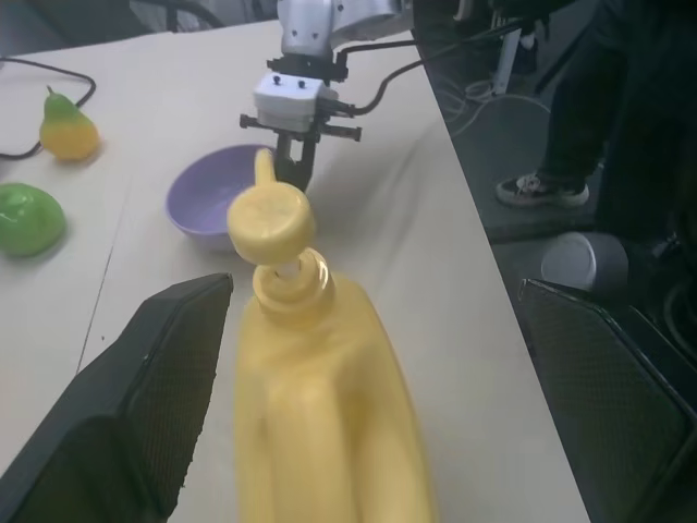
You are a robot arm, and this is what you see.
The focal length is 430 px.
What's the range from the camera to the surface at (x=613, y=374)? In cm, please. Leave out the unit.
6.9
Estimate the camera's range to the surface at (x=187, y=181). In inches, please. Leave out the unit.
16.7
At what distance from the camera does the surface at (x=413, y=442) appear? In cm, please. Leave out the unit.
16.4
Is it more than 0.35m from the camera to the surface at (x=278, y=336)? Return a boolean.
false
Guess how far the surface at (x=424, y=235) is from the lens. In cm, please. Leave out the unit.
41.3
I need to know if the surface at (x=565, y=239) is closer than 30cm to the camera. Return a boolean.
false
